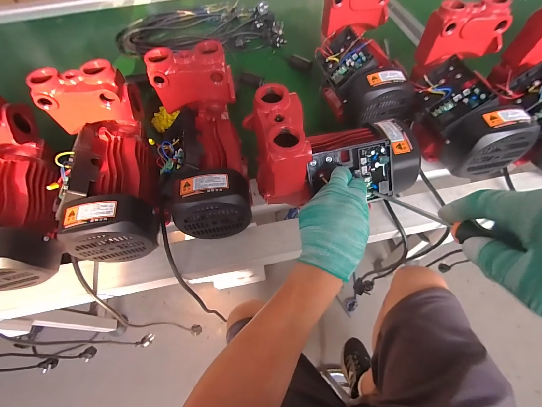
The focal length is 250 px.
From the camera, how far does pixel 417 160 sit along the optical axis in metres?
0.374

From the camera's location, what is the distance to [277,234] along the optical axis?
441 millimetres

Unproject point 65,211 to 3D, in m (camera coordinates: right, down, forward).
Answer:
(-0.276, 0.011, 0.339)

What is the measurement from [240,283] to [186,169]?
81.4 centimetres

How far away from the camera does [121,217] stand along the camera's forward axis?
1.126 ft

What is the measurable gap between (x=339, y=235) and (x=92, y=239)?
12.86 inches

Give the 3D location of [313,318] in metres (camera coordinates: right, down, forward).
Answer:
(0.048, 0.130, 0.287)

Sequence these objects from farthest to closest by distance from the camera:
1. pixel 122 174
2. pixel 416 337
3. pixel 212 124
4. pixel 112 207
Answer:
pixel 416 337 → pixel 212 124 → pixel 122 174 → pixel 112 207

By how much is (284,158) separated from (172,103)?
0.230 meters

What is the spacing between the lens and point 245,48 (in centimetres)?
70.8

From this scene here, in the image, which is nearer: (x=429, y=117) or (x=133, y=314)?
(x=429, y=117)

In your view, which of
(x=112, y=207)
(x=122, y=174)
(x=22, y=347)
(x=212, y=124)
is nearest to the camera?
(x=112, y=207)

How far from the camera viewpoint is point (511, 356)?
3.048 feet

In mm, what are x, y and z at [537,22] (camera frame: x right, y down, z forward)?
(435, -295, 412)

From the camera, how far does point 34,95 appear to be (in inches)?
13.37

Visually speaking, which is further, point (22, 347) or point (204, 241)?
point (22, 347)

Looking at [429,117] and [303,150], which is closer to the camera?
[303,150]

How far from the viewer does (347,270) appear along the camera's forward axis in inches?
11.75

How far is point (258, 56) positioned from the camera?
0.714 metres

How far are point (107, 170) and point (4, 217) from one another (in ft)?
0.469

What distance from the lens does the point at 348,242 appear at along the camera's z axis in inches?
11.50

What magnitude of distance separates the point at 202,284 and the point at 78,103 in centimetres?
84.8

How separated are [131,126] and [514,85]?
703mm
